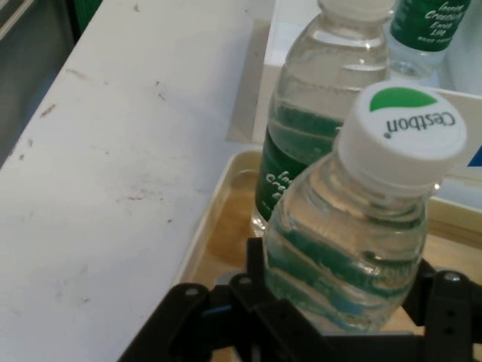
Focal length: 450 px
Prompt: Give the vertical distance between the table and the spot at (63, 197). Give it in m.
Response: about 0.00 m

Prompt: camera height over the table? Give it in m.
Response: about 0.28 m

